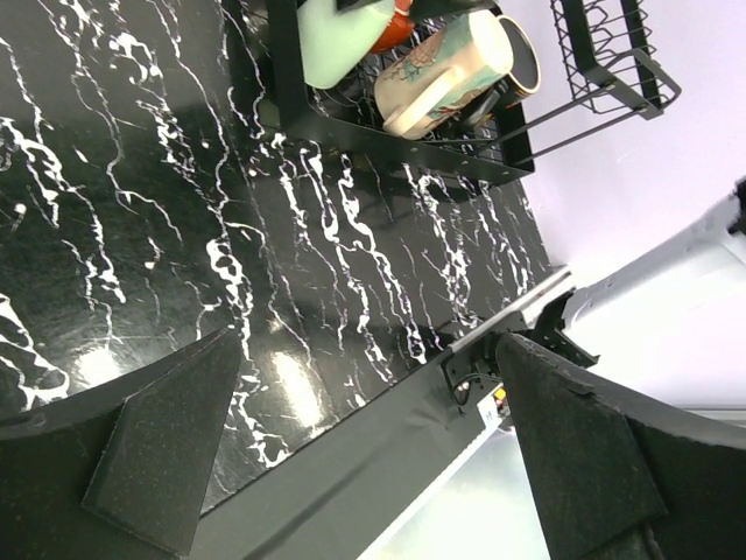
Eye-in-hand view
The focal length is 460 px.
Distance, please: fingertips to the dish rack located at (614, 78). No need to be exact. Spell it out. forty-three centimetres
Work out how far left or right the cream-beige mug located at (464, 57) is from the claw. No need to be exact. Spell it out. right by nine centimetres
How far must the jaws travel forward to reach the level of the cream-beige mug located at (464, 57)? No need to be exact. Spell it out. thirty-nine centimetres
